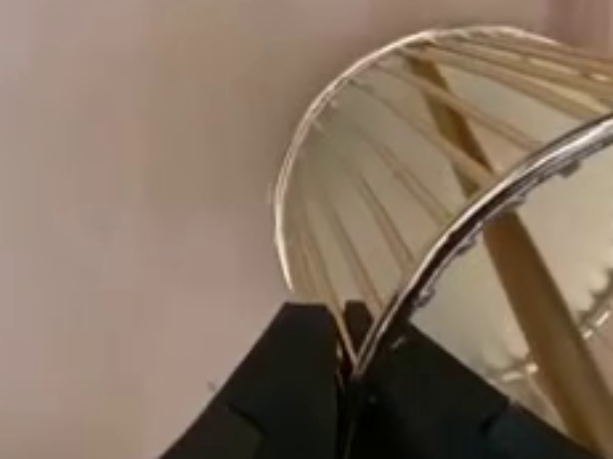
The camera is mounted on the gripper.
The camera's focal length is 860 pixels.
| pixel 17,444 depth (from camera) (cm) | 20.3 |
| pixel 505,274 to pixel 457,330 straight line (cm) | 1.7 |
| depth at pixel 181,412 (cm) | 20.0 |
| pixel 505,274 z-depth (cm) | 18.3 |
| depth to pixel 340,152 (cm) | 18.3 |
| pixel 340,152 → pixel 303,263 length (cm) | 2.6 |
